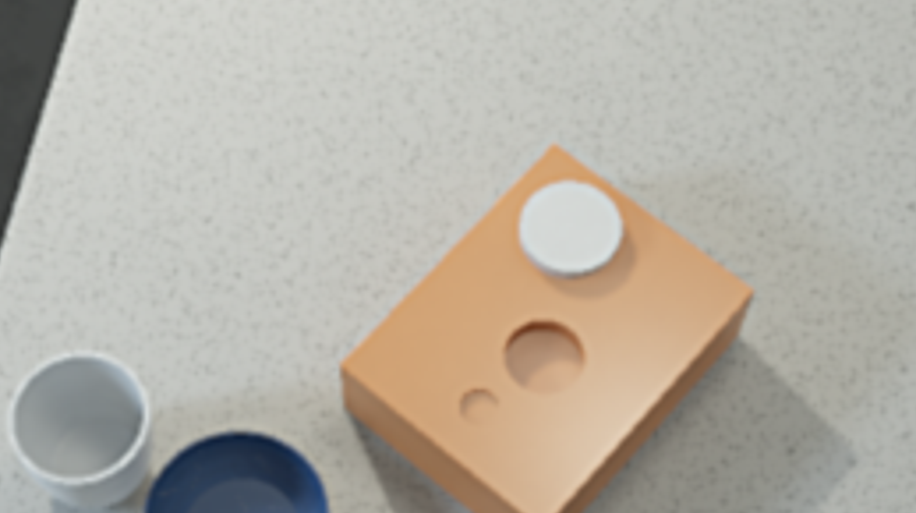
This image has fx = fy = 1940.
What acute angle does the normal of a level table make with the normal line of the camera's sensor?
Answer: 27°.
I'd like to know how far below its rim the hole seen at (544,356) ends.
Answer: 0.5 inches.
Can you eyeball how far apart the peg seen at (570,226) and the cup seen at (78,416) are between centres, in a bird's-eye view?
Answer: 9.1 inches.
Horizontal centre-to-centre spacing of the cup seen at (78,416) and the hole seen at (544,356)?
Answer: 8.0 inches.
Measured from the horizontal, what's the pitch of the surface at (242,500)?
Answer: 0°.
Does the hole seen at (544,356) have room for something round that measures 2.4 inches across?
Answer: No.
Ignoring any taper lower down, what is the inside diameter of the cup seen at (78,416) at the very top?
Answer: 2.2 inches.
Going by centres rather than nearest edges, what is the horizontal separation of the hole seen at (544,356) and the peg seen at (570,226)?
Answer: 2.4 inches.
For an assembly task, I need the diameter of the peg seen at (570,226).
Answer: 1.8 inches.
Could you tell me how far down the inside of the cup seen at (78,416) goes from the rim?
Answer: 2.1 inches.
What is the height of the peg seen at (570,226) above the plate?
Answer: 0.3 inches.
